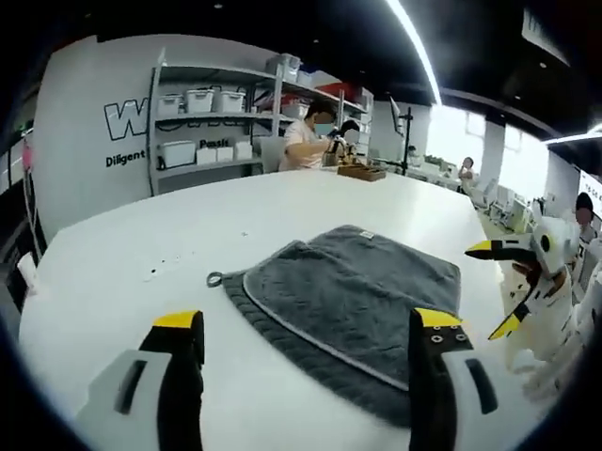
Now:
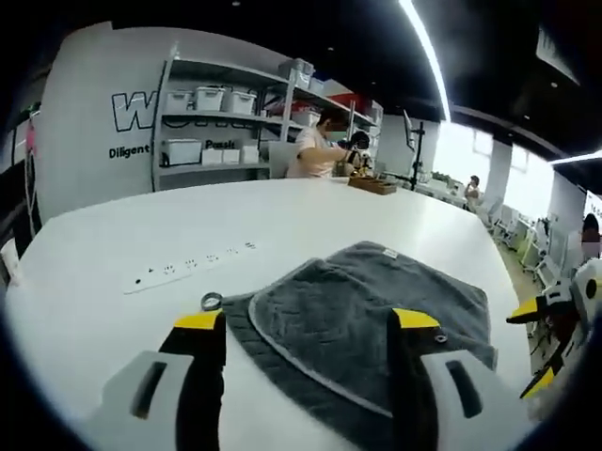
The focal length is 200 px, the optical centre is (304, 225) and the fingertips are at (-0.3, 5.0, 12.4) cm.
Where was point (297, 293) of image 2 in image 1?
[282, 268]
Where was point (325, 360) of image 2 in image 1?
[299, 315]
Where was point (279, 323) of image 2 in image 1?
[266, 290]
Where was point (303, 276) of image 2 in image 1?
[286, 255]
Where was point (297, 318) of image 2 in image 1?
[281, 286]
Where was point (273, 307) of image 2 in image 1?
[262, 279]
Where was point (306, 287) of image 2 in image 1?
[289, 263]
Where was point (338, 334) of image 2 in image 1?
[312, 297]
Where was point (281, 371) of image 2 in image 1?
[266, 324]
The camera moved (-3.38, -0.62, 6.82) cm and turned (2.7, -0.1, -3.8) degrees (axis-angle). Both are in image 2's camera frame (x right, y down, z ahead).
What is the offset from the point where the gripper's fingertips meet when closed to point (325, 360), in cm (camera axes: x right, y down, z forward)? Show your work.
Match in image 1: (299, 315)
Lens distortion: too large to triangulate
Depth ≈ 16.3 cm
Right of the camera ≈ 2.1 cm
Down from the camera ≈ 13.3 cm
Offset = (right, down, depth) − fingertips = (2.1, 13.3, 16.3) − (-0.3, 5.0, 12.4) = (2.4, 8.3, 3.9) cm
Would the fingertips close on that exact spot? no
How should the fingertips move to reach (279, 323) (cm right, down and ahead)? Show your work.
Match in image 1: (266, 290)
Lens distortion: too large to triangulate
Depth ≈ 19.7 cm
Right of the camera ≈ -2.7 cm
Down from the camera ≈ 10.7 cm
Offset = (right, down, depth) − fingertips = (-2.7, 10.7, 19.7) − (-0.3, 5.0, 12.4) = (-2.4, 5.7, 7.3) cm
Would the fingertips close on that exact spot? no
